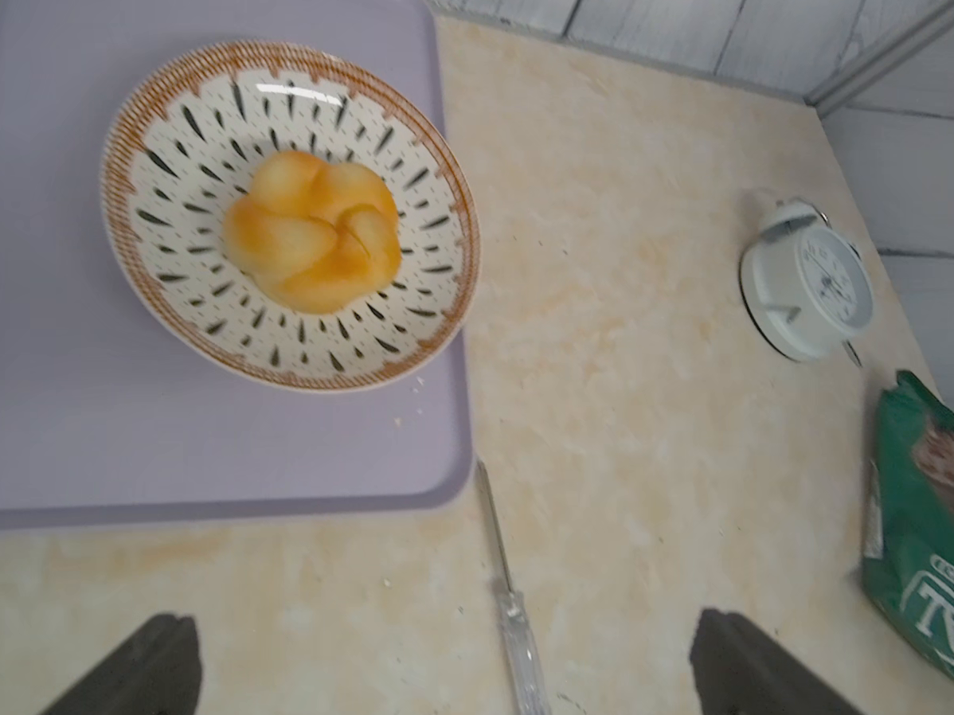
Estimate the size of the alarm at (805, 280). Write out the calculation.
Actual size ~ 12.3 cm
Endpoints: (755, 326), (848, 241)
Size in pixels = sqrt((848 - 755)**2 + (326 - 241)**2) = 126 px
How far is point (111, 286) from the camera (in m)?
0.268
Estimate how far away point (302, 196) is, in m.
0.286
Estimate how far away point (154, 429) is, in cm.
25.5
